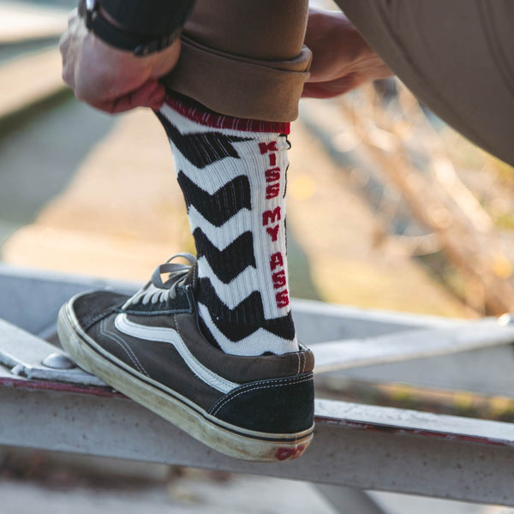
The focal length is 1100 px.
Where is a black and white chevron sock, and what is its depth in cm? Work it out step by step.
Position in the image: (235, 223)
Edge pixels: (212, 112), (260, 354)
Size in pixels = √((260 − 212)² + (354 − 112)²) = 247 px
Physical size ≈ 22.4 cm
Depth = focal length × physical size / size in pixels = 1100 × 22.4 / 247 = 99.8 cm
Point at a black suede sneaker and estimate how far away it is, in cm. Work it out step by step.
Position in the image: (192, 368)
Edge pixels: (70, 300), (312, 435)
Size in pixels = √((312 − 70)² + (435 − 300)²) = 277 px
Physical size ≈ 26.1 cm
Depth = focal length × physical size / size in pixels = 1100 × 26.1 / 277 = 103.6 cm
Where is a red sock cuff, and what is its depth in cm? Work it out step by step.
Position in the image: (220, 118)
Edge pixels: (165, 102), (288, 133)
Size in pixels = √((288 − 165)² + (133 − 102)²) = 127 px
Physical size ≈ 11.2 cm
Depth = focal length × physical size / size in pixels = 1100 × 11.2 / 127 = 97.0 cm
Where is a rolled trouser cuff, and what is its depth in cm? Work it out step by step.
Position in the image: (240, 82)
Edge pixels: (171, 72), (301, 91)
Size in pixels = √((301 − 171)² + (91 − 72)²) = 131 px
Physical size ≈ 11.4 cm
Depth = focal length × physical size / size in pixels = 1100 × 11.4 / 131 = 95.7 cm
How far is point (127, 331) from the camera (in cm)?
107.4
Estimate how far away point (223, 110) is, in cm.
95.6
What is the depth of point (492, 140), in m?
0.97
